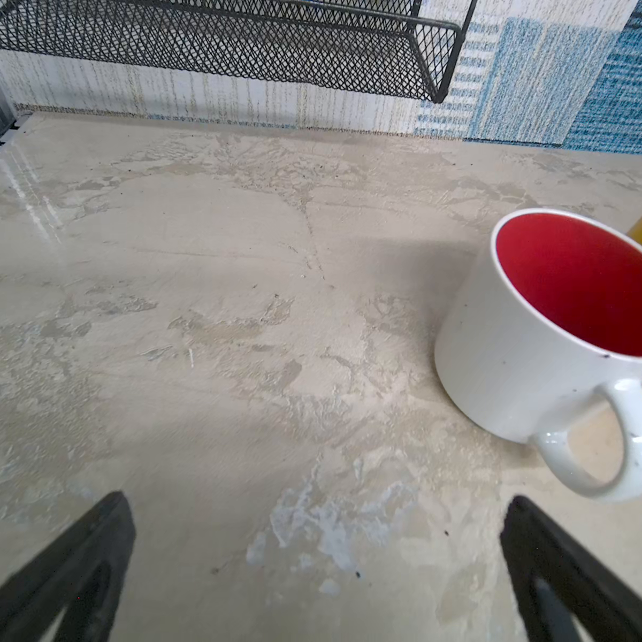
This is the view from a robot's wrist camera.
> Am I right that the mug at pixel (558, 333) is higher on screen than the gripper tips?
Yes.
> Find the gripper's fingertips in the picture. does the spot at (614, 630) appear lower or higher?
In the picture, the spot at (614, 630) appears lower than the gripper's fingertips.
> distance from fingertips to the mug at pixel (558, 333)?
It's 4 in.
